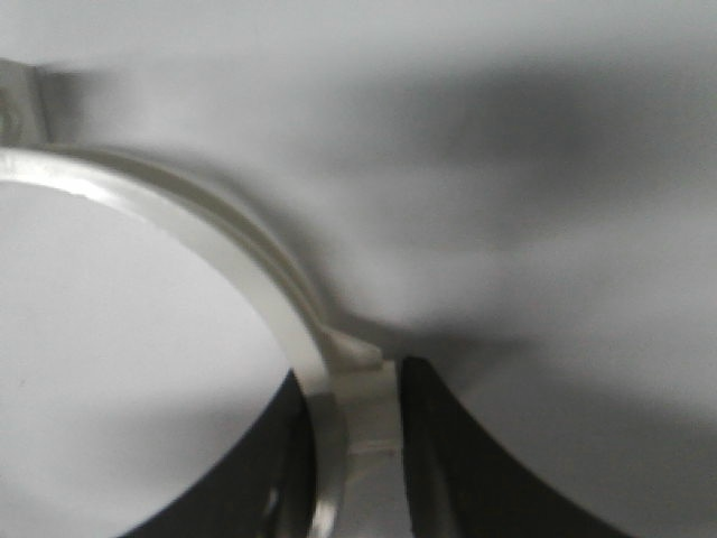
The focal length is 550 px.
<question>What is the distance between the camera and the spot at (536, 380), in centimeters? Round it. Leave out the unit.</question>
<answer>12</answer>
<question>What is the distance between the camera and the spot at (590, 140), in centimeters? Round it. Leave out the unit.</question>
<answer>11</answer>
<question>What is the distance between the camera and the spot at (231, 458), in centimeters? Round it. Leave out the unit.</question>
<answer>8</answer>
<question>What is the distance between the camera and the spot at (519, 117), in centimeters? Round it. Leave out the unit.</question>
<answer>11</answer>
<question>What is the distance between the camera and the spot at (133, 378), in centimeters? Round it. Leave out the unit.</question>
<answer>13</answer>
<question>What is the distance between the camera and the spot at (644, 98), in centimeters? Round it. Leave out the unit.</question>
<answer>11</answer>
